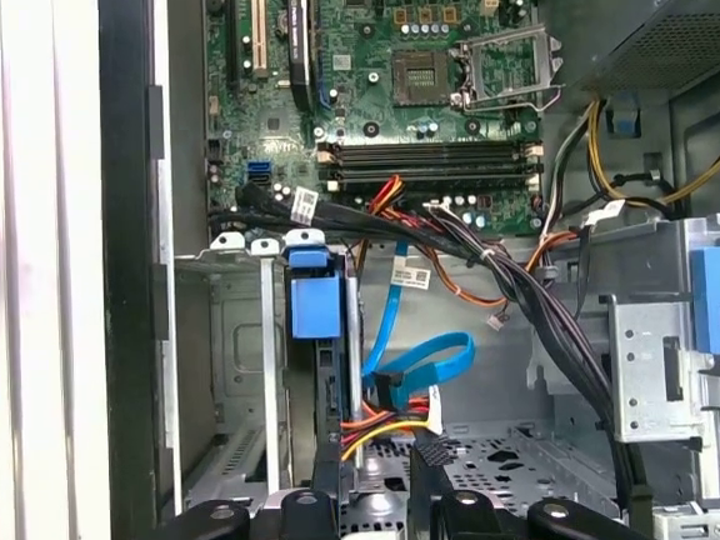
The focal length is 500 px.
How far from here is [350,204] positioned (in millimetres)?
363

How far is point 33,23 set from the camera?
37.5cm

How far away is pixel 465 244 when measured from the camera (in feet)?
1.001

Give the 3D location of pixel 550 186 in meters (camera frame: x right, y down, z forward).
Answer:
(0.143, -0.063, 0.377)

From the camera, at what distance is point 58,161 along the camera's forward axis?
372 mm

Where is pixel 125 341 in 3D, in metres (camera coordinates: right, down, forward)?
(-0.095, 0.029, 0.197)

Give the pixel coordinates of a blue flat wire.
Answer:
[419,356]

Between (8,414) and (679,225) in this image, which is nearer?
(679,225)

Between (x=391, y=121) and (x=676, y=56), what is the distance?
7.10 inches

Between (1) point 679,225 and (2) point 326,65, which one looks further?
(2) point 326,65

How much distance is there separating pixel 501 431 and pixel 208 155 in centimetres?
29.6

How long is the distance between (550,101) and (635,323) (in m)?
0.197

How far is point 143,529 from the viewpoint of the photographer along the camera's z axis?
0.194 m

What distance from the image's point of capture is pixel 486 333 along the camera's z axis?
380mm

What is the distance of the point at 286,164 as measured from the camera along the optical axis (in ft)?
1.188

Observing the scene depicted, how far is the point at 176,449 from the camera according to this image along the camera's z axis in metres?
0.204

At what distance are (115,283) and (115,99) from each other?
76 mm

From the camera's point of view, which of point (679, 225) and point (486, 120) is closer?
point (679, 225)
